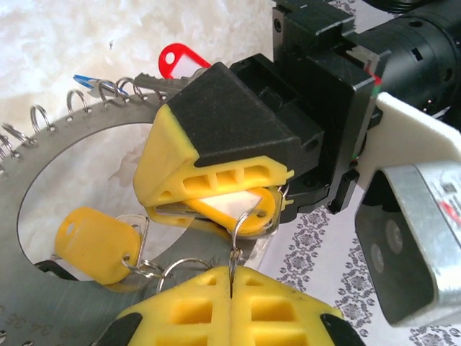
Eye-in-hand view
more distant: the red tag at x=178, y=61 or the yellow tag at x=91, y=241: red tag
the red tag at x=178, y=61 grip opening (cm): 1.7
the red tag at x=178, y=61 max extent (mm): 26
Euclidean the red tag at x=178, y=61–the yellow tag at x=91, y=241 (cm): 10.3
